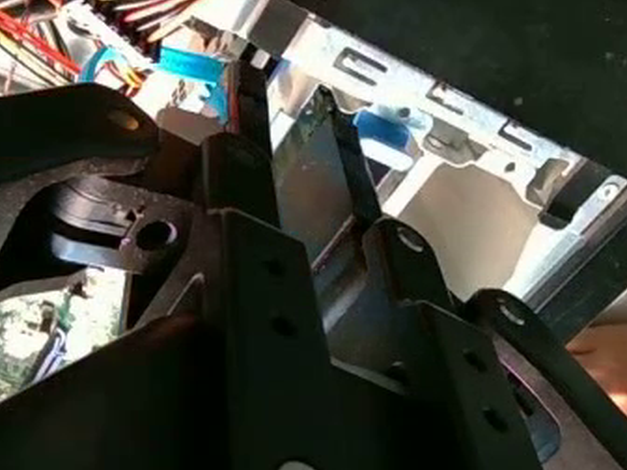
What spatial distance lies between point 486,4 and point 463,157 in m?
0.055

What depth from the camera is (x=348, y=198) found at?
0.136 meters

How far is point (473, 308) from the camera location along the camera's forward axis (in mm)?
124

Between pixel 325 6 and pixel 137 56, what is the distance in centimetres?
4.1

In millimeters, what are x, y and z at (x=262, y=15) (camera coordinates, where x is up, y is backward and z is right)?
(46, -153, -11)

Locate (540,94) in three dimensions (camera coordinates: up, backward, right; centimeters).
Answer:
(3.2, -17.0, 5.1)

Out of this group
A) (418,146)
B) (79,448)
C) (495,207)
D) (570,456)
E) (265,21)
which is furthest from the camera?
(495,207)

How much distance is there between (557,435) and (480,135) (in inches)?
3.44

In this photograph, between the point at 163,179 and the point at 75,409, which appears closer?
the point at 75,409

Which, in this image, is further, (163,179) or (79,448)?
(163,179)

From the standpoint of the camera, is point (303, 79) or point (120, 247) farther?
point (303, 79)

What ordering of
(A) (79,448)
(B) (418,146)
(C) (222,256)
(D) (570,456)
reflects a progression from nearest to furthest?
(A) (79,448)
(C) (222,256)
(D) (570,456)
(B) (418,146)

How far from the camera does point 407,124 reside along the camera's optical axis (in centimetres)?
18.8

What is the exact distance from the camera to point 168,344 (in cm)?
8.2

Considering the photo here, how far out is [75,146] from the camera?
9.7 centimetres

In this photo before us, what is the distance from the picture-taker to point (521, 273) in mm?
216

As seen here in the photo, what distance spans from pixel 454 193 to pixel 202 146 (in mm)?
185

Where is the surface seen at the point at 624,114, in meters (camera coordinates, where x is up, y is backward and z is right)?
(0.028, -0.177, 0.072)

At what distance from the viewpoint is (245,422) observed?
7.0cm

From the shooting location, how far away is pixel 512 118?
0.174 meters

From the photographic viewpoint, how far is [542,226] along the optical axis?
21.5cm

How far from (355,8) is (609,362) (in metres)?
0.385

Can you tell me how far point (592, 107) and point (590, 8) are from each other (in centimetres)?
2.5
